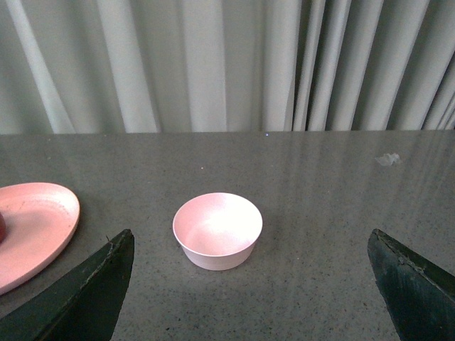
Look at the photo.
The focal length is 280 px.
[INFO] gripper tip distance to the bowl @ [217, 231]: 0.337 m
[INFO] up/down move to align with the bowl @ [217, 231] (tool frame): down by 0.221 m
